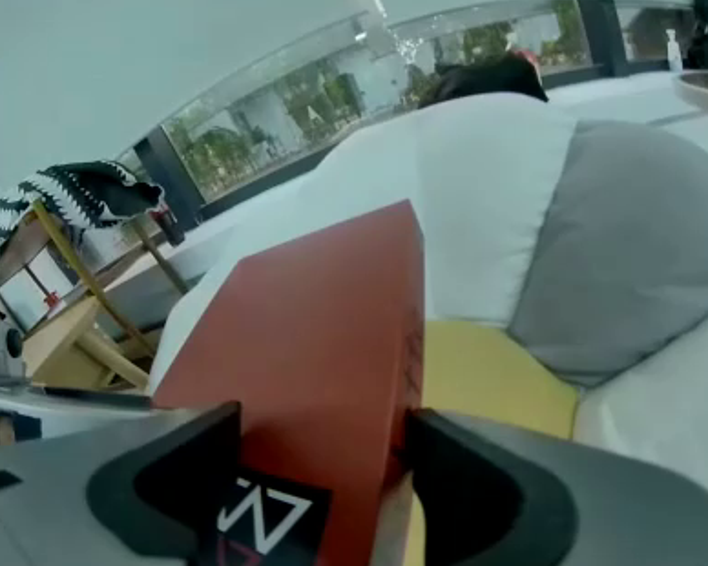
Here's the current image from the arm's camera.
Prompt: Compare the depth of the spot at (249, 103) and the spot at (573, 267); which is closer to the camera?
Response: The spot at (573, 267)

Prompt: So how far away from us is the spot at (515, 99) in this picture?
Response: 33.8 centimetres

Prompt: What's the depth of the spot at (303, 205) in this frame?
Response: 50.2 centimetres

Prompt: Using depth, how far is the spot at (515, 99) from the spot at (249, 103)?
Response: 86.6 centimetres

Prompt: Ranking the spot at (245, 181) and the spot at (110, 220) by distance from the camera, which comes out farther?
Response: The spot at (245, 181)

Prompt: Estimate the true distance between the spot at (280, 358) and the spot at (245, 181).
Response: 97.1 centimetres

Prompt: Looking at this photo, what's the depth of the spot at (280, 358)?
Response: 11.2 centimetres

